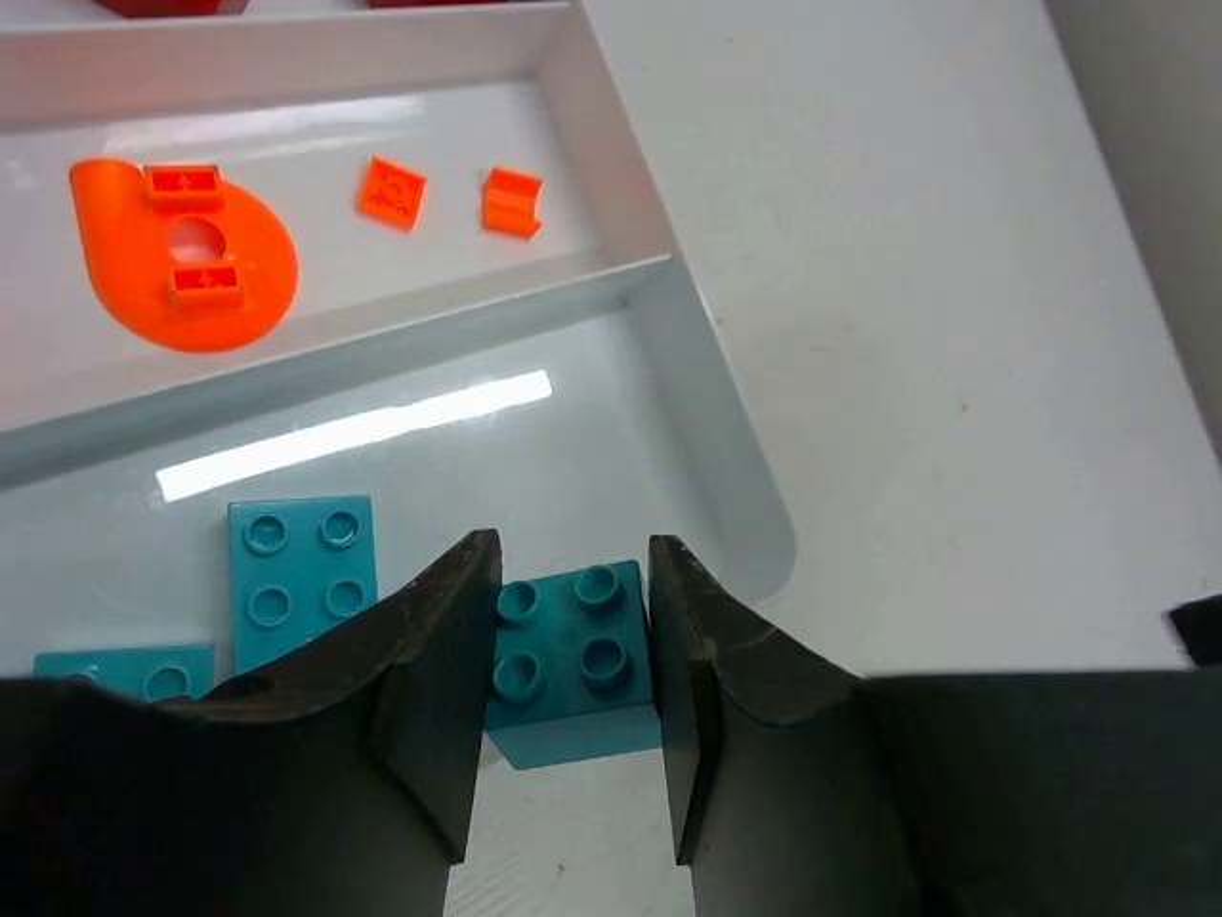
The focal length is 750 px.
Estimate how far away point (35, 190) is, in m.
0.17
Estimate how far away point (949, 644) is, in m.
0.29
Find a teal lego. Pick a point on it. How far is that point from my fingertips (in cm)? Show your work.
Where the fingertips would meet: pixel (585, 550), depth ~ 14.9 cm
Teal lego: pixel (569, 698), depth ~ 12.8 cm
Forward = object depth - fingertip depth = 12.8 - 14.9 = -2.1 cm
Right of the fingertips ~ -0.2 cm
Down from the fingertips ~ 2.3 cm
Total distance = sqrt(forward**2 + right**2 + down**2) = sqrt((-2.1)**2 + (-0.2)**2 + 2.3**2) = 3.1 cm
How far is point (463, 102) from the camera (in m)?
0.23
